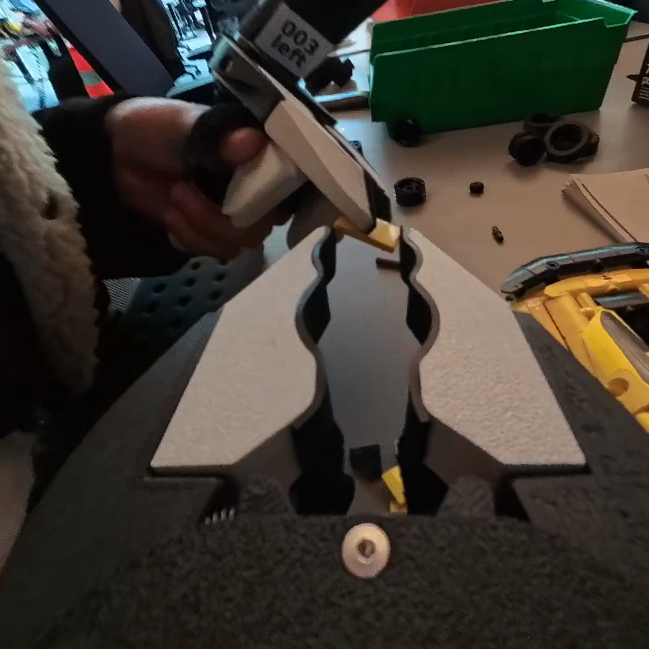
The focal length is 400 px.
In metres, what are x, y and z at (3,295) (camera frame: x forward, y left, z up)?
(0.220, 0.155, 0.018)

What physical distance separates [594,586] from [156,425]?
68mm

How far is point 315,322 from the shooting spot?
0.105m

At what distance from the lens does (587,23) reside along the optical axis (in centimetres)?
35.2

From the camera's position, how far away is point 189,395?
8.0 cm

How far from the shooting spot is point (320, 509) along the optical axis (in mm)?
198

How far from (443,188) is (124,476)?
1.250ft

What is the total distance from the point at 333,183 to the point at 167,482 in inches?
4.33

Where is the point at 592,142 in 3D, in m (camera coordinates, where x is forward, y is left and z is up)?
(0.353, -0.271, 0.185)

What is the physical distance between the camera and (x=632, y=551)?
2.07 inches

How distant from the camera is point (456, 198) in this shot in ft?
1.187

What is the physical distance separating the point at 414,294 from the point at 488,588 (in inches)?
2.60

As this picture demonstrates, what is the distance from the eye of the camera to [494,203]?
0.342 m

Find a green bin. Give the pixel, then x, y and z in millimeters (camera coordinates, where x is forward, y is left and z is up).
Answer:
(490, 64), at (395, -187, 293)

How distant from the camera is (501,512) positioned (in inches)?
2.59
